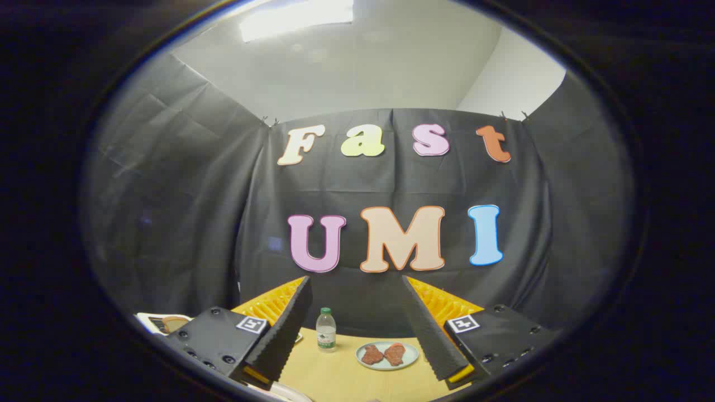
Is the spot at (376, 118) more than 60 cm from where the picture was taken? Yes
how far away is the spot at (313, 95) from the green cap located at (325, 311) 252.1 cm
What's the distance to the green cap located at (325, 311) from the camera position? 44.5 cm
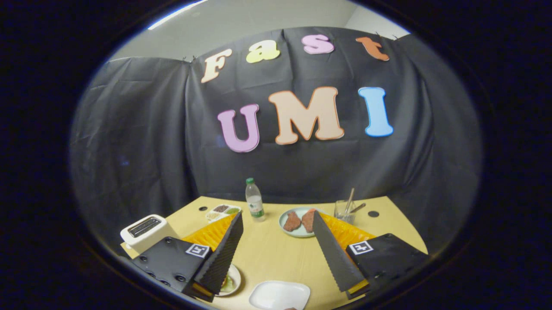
Is the spot at (343, 89) more than 80 cm from where the picture was taken? No
how far away is the pale green plate located at (291, 230) from the spot at (362, 211) 33.7 cm
What's the distance to the pale green plate located at (291, 230) from the camera position? 46.5 cm
